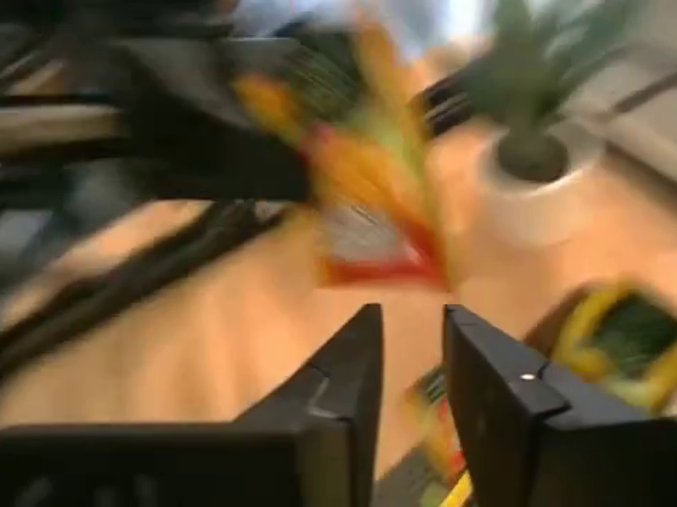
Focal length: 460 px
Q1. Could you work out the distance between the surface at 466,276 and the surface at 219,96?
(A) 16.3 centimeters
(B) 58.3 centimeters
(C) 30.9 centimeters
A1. C

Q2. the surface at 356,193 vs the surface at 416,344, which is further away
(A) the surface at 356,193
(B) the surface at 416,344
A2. B

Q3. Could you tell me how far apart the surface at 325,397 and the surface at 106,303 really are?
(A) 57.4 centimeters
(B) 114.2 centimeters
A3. A

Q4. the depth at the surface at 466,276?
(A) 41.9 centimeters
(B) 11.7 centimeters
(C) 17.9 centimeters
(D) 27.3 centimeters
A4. A

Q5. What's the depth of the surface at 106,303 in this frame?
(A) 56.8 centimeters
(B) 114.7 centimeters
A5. A

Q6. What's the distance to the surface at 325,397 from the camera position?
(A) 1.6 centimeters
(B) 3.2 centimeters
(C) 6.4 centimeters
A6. C

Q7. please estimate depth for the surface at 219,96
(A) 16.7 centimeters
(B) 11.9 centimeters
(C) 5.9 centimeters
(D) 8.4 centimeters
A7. A

